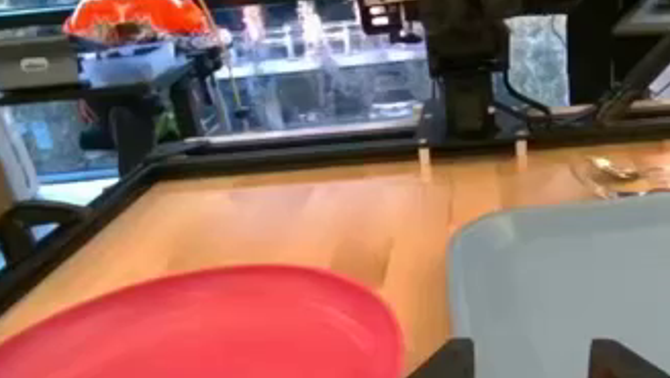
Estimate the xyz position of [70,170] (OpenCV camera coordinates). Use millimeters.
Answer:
(-1228, -74, 3470)

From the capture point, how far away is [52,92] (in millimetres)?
2012

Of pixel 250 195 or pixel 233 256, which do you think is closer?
pixel 233 256

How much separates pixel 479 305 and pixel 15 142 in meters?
3.226

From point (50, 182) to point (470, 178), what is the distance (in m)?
3.141

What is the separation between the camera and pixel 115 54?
2057 millimetres

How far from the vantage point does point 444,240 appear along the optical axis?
21.36 inches

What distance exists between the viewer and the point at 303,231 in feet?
1.991

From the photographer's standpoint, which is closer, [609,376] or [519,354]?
[609,376]

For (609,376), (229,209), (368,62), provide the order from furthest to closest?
(368,62) → (229,209) → (609,376)

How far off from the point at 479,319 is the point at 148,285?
231 mm

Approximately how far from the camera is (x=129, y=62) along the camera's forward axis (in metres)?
2.017

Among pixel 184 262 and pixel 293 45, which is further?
pixel 293 45

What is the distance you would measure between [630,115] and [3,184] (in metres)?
2.928

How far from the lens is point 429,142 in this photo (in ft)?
2.436

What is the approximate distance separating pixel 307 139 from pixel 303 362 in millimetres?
459

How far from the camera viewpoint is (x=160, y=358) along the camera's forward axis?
435 mm

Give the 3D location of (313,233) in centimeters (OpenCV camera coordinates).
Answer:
(-1.6, 4.0, 59.8)

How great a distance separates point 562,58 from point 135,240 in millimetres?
831

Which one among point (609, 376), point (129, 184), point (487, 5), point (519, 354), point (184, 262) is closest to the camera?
point (609, 376)

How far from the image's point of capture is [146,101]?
216.8 cm

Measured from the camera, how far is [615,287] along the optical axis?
0.423m

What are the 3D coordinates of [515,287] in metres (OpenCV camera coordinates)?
(0.126, 0.068, 0.445)
